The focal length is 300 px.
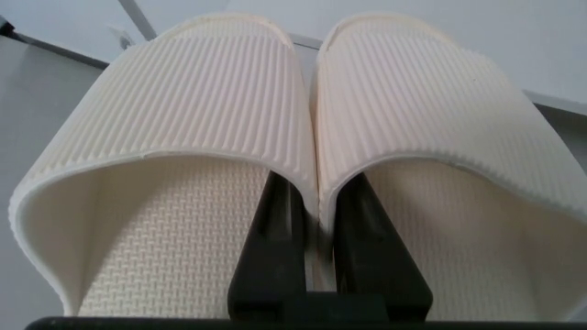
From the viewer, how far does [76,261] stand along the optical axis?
16.6 centimetres

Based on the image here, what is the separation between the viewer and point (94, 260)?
0.166 metres

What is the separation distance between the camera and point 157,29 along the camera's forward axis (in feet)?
2.282

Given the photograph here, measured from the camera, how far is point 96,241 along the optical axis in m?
0.167

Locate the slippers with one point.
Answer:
[220, 109]

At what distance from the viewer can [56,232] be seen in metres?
0.161
